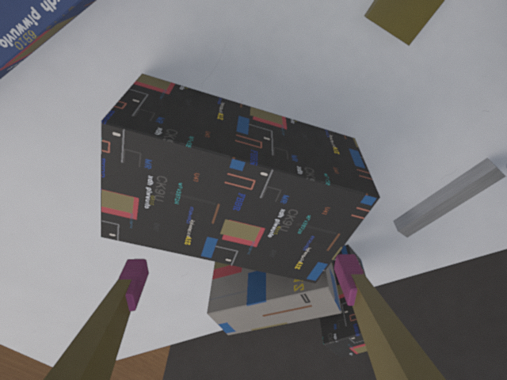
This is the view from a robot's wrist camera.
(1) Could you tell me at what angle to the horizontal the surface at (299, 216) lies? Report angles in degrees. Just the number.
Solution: 0
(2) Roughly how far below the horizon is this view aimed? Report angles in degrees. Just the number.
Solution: 51
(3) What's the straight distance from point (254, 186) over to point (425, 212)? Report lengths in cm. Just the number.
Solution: 16.5
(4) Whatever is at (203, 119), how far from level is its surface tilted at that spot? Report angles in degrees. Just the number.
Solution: 90
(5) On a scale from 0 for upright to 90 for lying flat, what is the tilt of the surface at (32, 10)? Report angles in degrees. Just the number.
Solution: 90
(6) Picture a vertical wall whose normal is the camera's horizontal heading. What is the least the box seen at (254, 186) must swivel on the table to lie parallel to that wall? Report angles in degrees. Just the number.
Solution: 17
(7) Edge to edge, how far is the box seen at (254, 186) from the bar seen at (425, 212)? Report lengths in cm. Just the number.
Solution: 7.3
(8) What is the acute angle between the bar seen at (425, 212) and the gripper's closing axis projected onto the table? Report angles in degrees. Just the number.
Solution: 54
